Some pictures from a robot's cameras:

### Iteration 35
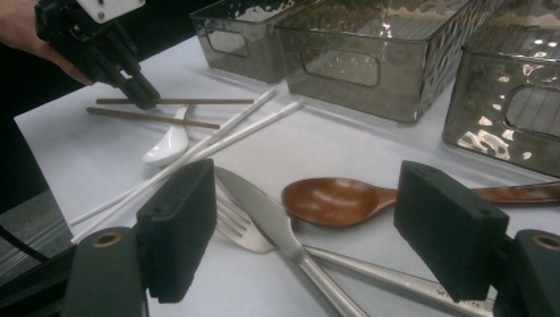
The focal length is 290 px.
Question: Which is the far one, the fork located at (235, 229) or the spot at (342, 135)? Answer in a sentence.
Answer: The spot at (342, 135) lies farther out.

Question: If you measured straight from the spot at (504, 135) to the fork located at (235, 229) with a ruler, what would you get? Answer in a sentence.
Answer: They're about 19.3 centimetres apart.

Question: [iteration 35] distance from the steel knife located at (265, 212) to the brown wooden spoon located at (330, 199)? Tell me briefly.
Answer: roughly 4.7 centimetres


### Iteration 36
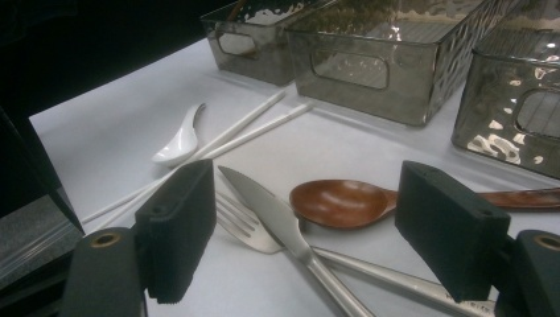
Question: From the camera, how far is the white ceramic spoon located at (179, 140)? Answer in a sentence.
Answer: It's 29.5 centimetres away.

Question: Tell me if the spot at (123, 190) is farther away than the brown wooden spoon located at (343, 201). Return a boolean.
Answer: true

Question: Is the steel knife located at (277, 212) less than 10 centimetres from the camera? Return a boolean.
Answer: false

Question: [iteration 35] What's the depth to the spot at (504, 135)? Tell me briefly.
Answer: About 19.0 centimetres.


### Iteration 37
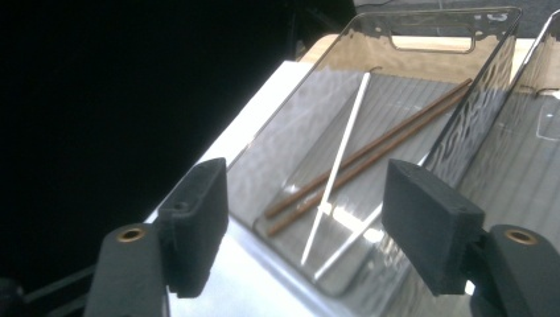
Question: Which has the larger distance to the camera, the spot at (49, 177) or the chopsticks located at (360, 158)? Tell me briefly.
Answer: Looks like the spot at (49, 177).


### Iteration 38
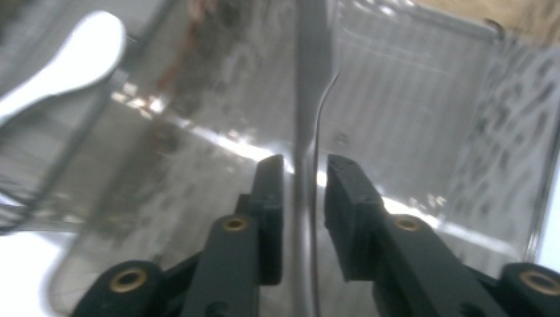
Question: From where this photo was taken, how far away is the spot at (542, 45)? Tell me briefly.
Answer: 14.7 centimetres.

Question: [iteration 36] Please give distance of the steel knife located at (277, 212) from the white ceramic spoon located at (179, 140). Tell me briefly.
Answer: Around 14.9 centimetres, point to point.

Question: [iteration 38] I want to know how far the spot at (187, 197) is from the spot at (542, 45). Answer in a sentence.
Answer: I'd say 21.2 centimetres.

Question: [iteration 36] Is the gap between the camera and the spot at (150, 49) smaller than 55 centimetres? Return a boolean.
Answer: false

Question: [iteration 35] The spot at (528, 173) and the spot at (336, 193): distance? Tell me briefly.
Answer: ~13.1 centimetres

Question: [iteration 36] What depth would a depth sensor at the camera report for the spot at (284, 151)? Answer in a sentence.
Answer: I'd say 26.9 centimetres.

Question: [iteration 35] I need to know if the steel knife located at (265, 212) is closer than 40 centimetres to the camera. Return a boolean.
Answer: true

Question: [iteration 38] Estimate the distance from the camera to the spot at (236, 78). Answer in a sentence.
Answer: It's roughly 19.8 centimetres from the lens.

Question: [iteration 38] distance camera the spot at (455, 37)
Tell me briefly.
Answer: About 20.7 centimetres from the camera.

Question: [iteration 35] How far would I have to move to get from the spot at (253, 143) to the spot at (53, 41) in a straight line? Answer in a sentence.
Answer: The distance is about 21.9 centimetres.

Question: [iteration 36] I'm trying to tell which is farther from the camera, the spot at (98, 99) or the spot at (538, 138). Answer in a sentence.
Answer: I'd go with the spot at (98, 99).

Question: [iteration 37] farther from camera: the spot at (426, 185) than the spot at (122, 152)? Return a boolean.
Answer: false

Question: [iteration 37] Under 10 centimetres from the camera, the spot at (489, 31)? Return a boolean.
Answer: false

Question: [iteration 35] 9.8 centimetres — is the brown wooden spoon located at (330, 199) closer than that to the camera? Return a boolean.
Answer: false

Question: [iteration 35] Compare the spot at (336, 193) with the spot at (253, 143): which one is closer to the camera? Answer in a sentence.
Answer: I'd say the spot at (336, 193).

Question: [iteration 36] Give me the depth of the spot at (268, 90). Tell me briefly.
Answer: 36.3 centimetres, roughly.

